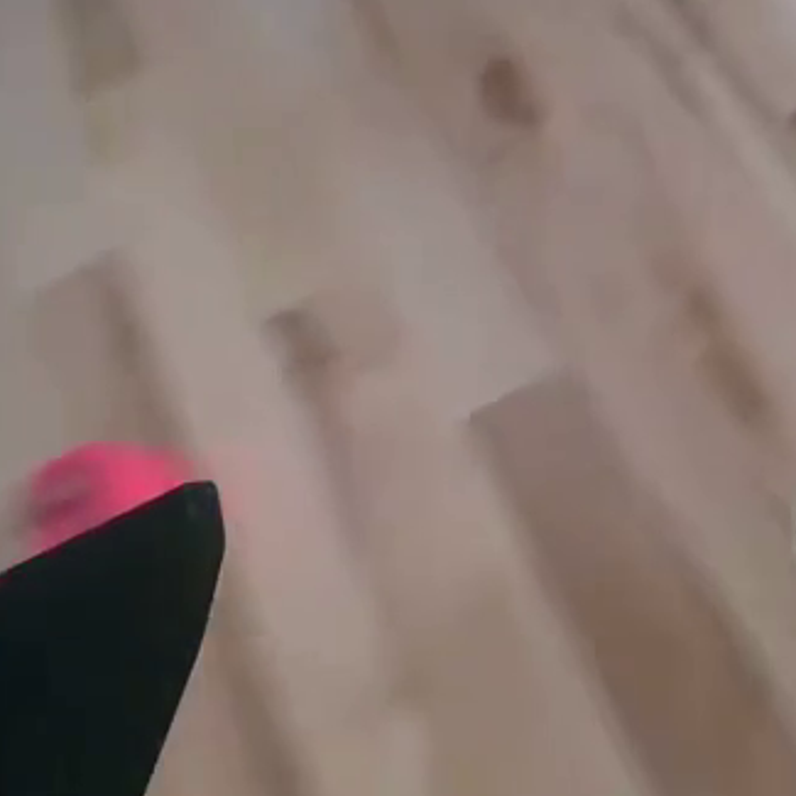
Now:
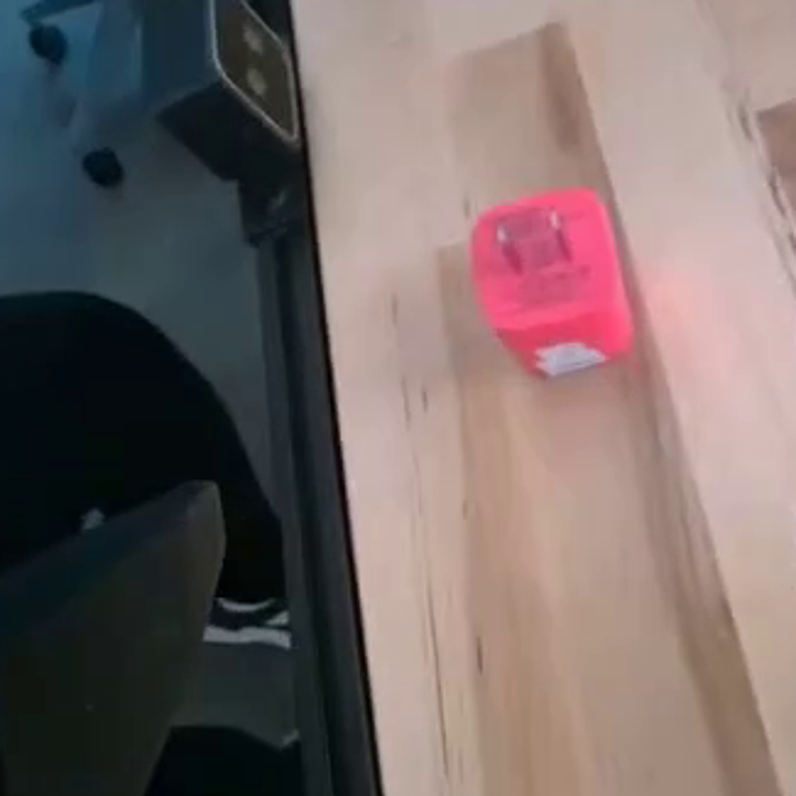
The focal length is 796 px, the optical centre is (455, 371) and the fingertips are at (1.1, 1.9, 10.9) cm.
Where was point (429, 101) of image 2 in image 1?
[17, 339]
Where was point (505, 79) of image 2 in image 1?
[76, 314]
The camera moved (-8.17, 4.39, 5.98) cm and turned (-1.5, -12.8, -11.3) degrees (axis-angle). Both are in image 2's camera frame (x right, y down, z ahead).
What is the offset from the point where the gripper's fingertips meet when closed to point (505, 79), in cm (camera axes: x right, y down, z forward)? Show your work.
Match in image 1: (76, 314)
Lens distortion: small
With the camera's turn undone = (76, 314) rotated by (1.5, 12.8, 11.3) degrees = (293, 247)
Shift in x = 293 - 505 = -212 px
Pixels from centre = 293 - 455 = -162 px
Depth = (focal length · move right - pixels from centre · move ahead) / shift = (796 · (-8.17) - (-162) · 5.98) / (-212) = (-6503.32 - (-968.76)) / (-212) = -5534.56 / (-212) = 26.1 cm
Right of the camera = (x - centre x) · depth / focal length = (505 - 455) · 26.1 / 796 = 1.6 cm
Down from the camera = (y - centre y) · depth / focal length = (79 - 371) · 26.1 / 796 = -9.6 cm
Offset = (right, down, depth) - fingertips = (1.6, -9.6, 26.1) - (1.1, 1.9, 10.9) = (0.5, -11.5, 15.2) cm
Between the fingers? no
